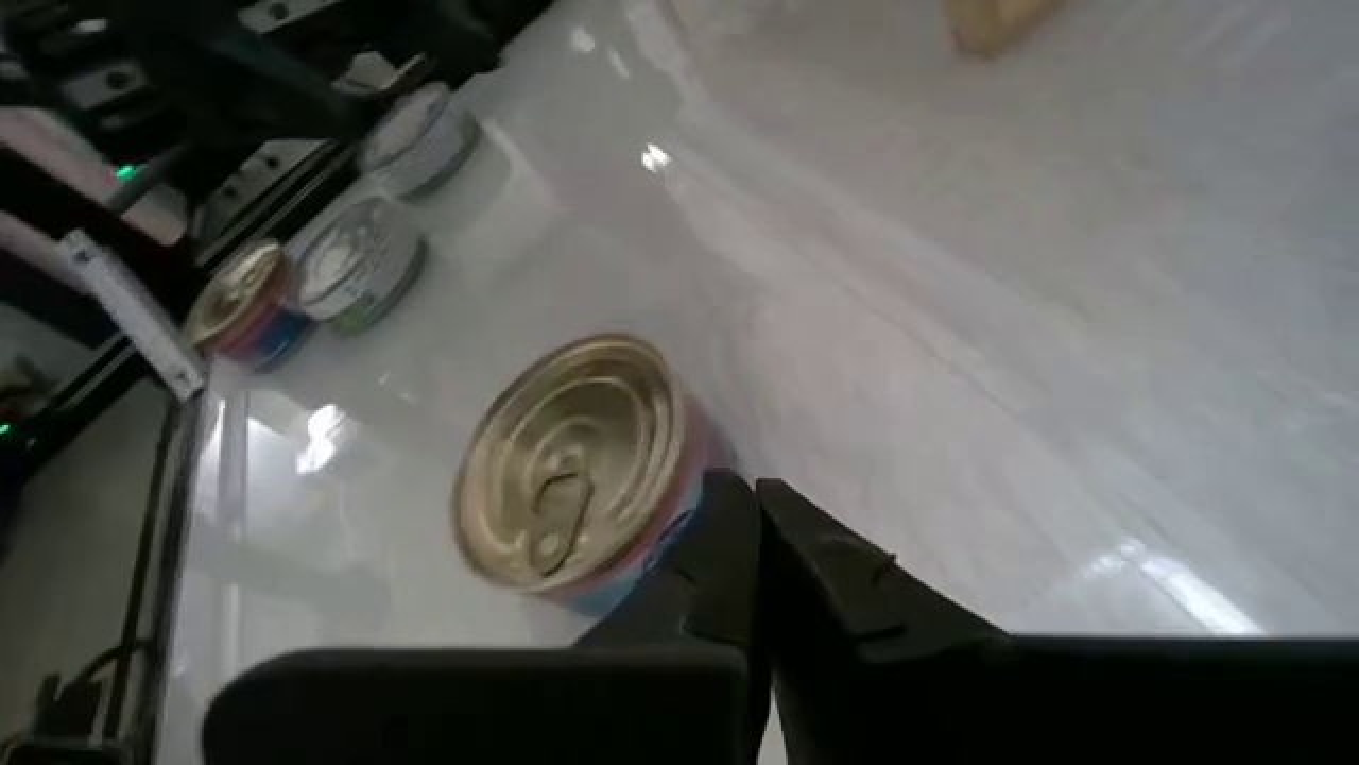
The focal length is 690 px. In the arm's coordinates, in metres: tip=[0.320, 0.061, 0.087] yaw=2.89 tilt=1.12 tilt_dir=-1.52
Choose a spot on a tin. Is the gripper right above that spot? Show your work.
Tin: pixel (578, 489)
Spot straight below the gripper: (924, 658)
Offset right in the image ≈ -0.079 m
Offset up in the image ≈ 0.049 m
Image right, in the arm's axes = (cos(yaw), sin(yaw)) = (cos(2.89), sin(2.89)) = (-0.969, 0.249)
Image up, in the arm's axes = (-sin(yaw), cos(yaw)) = (-0.249, -0.969)
Move = offset right × image right + offset up × image up = -0.079 × (-0.969, 0.249) + 0.049 × (-0.249, -0.969) = (0.064, -0.067) m
Goal = tip + move = (0.320, 0.061) + (0.064, -0.067) = (0.384, -0.006) m
Length of the move = √(0.064² + (-0.067)²) = 0.093 m
Lined up (within 0.02 m)? 0.093 ≥ 0.02, so no
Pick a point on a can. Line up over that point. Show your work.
Can: pixel (366, 253)
Spot straight below the gripper: (924, 658)
Offset right in the image ≈ -0.261 m
Offset up in the image ≈ 0.261 m
Image right, in the arm's axes = (cos(yaw), sin(yaw)) = (cos(2.89), sin(2.89)) = (-0.969, 0.249)
Image up, in the arm's axes = (-sin(yaw), cos(yaw)) = (-0.249, -0.969)
Move = offset right × image right + offset up × image up = -0.261 × (-0.969, 0.249) + 0.261 × (-0.249, -0.969) = (0.188, -0.318) m
Goal = tip + move = (0.320, 0.061) + (0.188, -0.318) = (0.508, -0.257) m
Length of the move = √(0.188² + (-0.318)²) = 0.369 m
Lined up before the move (within 0.02 m)? 0.369 ≥ 0.02, so no
